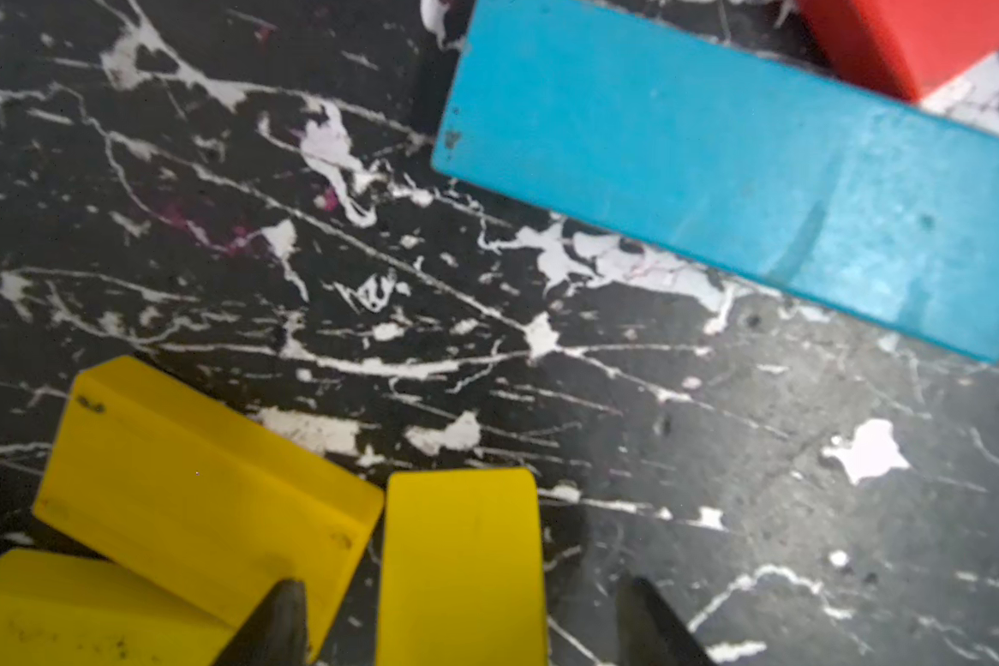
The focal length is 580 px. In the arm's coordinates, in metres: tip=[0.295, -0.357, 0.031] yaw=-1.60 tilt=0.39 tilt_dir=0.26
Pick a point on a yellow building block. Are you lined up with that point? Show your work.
Yellow building block: at (463, 588)
Where the gripper would land: (467, 611)
Error right in the picture ~ -0.001 m
Error up in the picture ~ 0.003 m
Picture right, in the arm's axes = (cos(yaw), sin(yaw)) = (cos(-1.60), sin(-1.60)) = (-0.029, -1.000)
Picture up, in the arm's axes = (-sin(yaw), cos(yaw)) = (1.000, -0.029)
Move = error right * picture right + error up * picture up = -0.001 * (-0.029, -1.000) + 0.003 * (1.000, -0.029) = (0.003, 0.001) m
New position = tip + move = (0.295, -0.357) + (0.003, 0.001) = (0.298, -0.356) m
Length of the move = sqrt(0.003**2 + 0.001**2) = 0.003 m
Lined up (within 0.02 m)? 0.003 < 0.02, so yes
